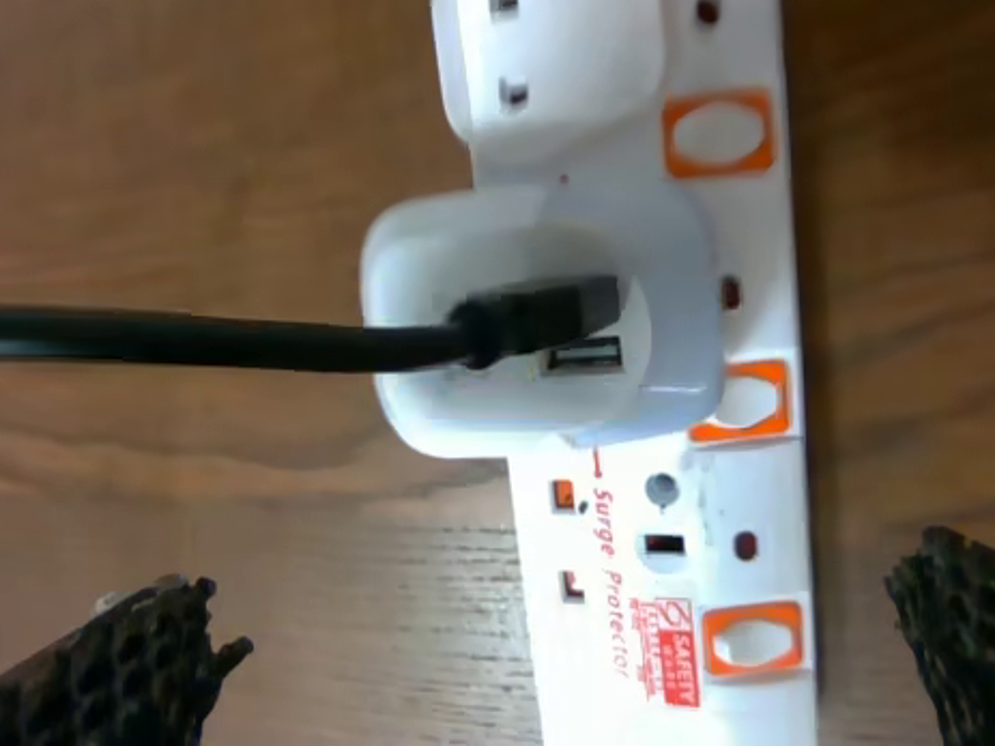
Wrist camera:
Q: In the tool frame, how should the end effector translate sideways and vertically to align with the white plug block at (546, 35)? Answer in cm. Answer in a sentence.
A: It's 0.3 cm right and 7.2 cm up in the gripper's frame.
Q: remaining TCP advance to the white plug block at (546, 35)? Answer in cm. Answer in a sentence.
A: The forward offset of the white plug block at (546, 35) from the gripper's fingertips along the approach axis is 8.2 cm.
